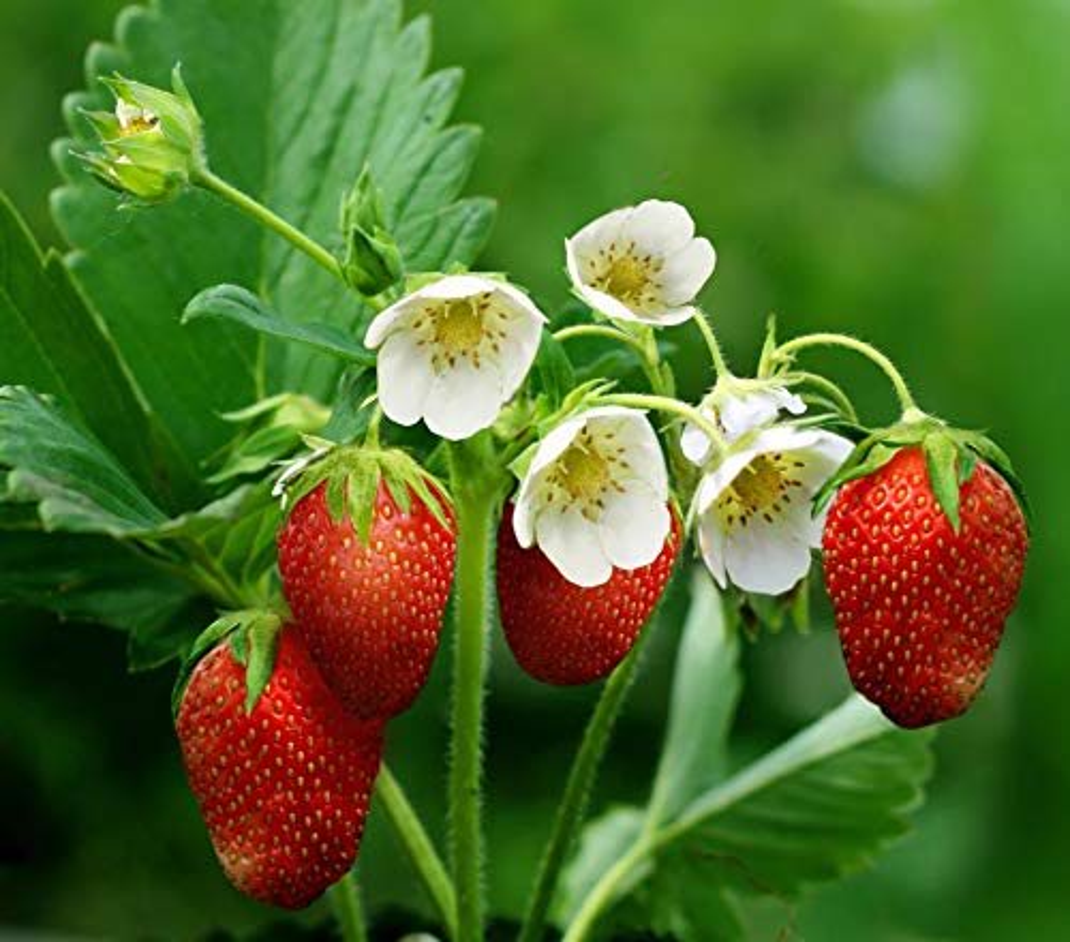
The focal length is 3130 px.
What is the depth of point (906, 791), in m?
0.536
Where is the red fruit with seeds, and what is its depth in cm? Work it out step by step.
Location: (923, 585)
Edges: (916, 726), (921, 448)
Span in the image = √((921 − 916)² + (726 − 448)²) = 278 px
Physical span ≈ 3.6 cm
Distance = focal length × physical span / span in the image = 3130 × 3.6 / 278 = 40.5 cm
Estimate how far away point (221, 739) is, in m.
0.419
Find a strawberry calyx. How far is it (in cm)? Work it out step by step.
Location: (938, 461)
Edges: (848, 457), (1011, 465)
Span in the image = √((1011 − 848)² + (465 − 457)²) = 163 px
Physical span ≈ 2.1 cm
Distance = focal length × physical span / span in the image = 3130 × 2.1 / 163 = 40.3 cm
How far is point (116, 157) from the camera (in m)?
0.422
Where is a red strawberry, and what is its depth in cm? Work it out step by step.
Location: (277, 773)
Edges: (230, 641), (311, 900)
Span in the image = √((311 − 230)² + (900 − 641)²) = 271 px
Physical span ≈ 3.6 cm
Distance = focal length × physical span / span in the image = 3130 × 3.6 / 271 = 41.6 cm
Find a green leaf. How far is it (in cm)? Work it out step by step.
Location: (765, 829)
Edges: (563, 910), (927, 748)
Span in the image = √((927 − 563)² + (910 − 748)²) = 398 px
Physical span ≈ 6.9 cm
Distance = focal length × physical span / span in the image = 3130 × 6.9 / 398 = 54.3 cm
